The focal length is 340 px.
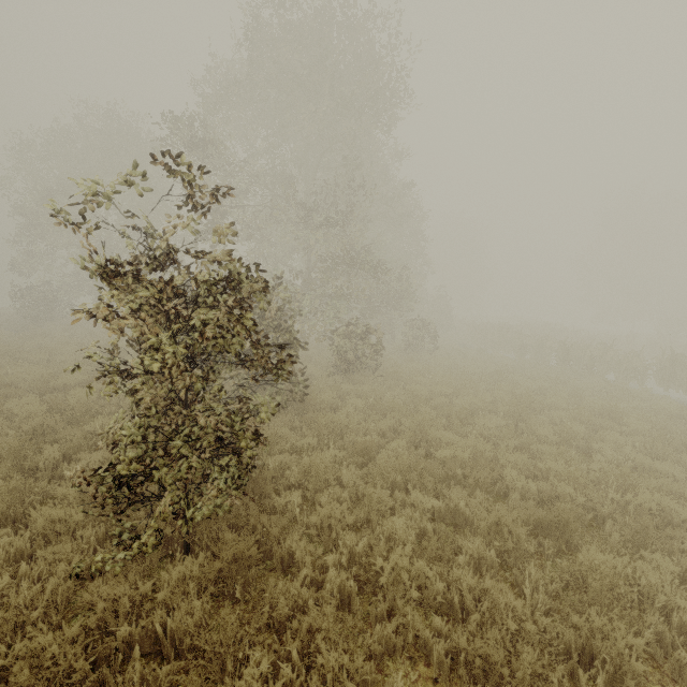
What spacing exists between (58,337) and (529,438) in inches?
805

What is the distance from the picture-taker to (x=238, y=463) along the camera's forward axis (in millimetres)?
3641

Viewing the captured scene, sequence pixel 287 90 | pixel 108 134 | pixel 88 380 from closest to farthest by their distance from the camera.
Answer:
pixel 88 380
pixel 287 90
pixel 108 134

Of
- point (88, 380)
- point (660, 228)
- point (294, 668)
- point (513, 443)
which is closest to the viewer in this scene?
point (294, 668)

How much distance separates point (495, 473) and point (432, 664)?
3233 mm

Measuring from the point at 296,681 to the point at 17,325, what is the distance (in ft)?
94.1

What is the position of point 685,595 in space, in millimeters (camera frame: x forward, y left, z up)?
(3891, -3872, -2851)

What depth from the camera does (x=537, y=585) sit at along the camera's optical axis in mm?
4051

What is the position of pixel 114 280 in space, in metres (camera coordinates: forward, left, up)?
(2.92, 1.95, 0.53)

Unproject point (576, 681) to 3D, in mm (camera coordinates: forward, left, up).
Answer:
(3166, -2152, -3112)

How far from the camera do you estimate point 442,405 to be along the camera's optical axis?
33.4 ft

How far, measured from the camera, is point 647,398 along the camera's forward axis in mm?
12250

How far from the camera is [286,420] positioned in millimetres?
8117

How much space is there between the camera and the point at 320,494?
553cm

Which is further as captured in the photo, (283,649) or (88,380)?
(88,380)

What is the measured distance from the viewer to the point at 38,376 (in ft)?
33.9

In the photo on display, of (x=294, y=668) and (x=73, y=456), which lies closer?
(x=294, y=668)

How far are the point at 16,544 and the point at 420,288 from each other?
2811 cm

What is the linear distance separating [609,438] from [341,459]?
6.30 m

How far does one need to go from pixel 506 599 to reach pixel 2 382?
1271cm

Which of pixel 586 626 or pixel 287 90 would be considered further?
pixel 287 90

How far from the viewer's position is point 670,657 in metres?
3.40
